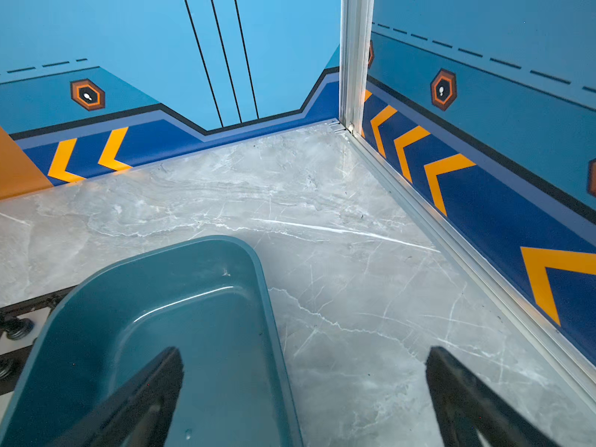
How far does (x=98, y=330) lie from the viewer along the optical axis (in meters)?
0.23

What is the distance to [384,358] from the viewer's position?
216mm

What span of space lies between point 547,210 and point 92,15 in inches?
23.52

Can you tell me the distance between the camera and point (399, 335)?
0.23 meters

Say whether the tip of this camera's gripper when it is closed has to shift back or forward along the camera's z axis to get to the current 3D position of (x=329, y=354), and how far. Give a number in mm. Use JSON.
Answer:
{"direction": "forward", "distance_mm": 126}

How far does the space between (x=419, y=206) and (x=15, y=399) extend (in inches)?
16.82

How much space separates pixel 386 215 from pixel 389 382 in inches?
7.11

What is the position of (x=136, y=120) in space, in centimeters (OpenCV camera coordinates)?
(-28.4, -17.1, 44.5)

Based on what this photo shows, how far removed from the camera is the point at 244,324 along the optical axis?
0.797ft

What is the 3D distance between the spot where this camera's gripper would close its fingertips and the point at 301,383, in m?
0.14

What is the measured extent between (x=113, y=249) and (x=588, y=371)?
522mm

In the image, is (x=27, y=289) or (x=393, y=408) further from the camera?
(x=27, y=289)

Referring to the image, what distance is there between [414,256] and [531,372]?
4.85 inches

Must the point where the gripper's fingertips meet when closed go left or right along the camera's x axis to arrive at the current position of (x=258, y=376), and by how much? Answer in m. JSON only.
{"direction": "left", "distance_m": 0.034}

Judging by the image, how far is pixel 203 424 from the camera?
0.20m

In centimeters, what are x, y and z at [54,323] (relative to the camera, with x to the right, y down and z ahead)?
(-18.1, 6.9, 19.3)

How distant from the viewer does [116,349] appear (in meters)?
0.23

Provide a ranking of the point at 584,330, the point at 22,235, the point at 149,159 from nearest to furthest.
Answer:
the point at 584,330, the point at 22,235, the point at 149,159

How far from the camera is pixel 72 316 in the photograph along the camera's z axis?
207mm

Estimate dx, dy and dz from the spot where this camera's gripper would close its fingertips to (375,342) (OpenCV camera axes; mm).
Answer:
(68, 50, 129)

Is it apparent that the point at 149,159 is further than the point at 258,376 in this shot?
Yes

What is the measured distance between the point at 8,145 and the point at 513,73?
69.8 cm

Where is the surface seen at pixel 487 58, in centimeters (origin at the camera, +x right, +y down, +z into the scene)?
(19.9, -16.2, 25.4)

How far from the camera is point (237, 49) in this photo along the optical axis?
422mm

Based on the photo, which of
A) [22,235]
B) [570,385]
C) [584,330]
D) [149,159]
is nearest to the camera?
[570,385]

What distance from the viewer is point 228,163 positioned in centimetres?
43.7

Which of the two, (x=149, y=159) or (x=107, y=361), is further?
(x=149, y=159)
